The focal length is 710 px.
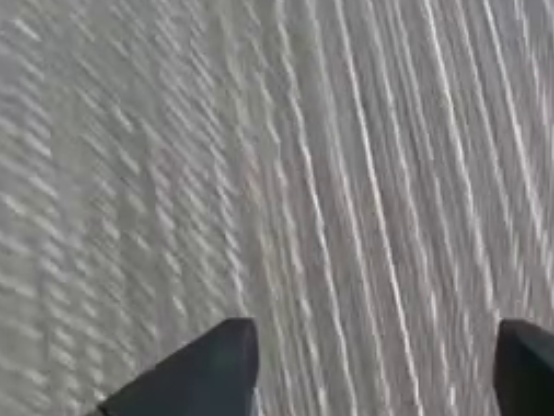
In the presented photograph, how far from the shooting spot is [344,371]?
165 millimetres

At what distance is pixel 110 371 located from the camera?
172 millimetres

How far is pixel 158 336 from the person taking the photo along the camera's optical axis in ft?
0.565

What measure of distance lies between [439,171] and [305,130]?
3.5 cm

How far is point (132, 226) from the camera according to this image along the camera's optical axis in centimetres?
17.8

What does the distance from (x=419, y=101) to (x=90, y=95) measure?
83mm

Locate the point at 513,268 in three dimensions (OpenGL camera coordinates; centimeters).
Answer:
(5.6, -1.4, -16.5)

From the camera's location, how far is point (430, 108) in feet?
0.575

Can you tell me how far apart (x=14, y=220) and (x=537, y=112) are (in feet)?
0.435

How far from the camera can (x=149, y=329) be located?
0.173 meters

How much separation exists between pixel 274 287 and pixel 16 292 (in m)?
0.064

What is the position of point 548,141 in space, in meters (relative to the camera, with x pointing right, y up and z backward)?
(0.066, 0.016, -0.170)

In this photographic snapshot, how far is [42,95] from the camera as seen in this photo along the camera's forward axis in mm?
188

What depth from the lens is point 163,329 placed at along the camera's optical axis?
17.2 cm

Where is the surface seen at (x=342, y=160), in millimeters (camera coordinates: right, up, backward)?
(16, 11, -175)

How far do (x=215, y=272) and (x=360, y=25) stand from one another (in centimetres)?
7.2

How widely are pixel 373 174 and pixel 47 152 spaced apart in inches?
3.25

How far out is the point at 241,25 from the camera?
186 millimetres
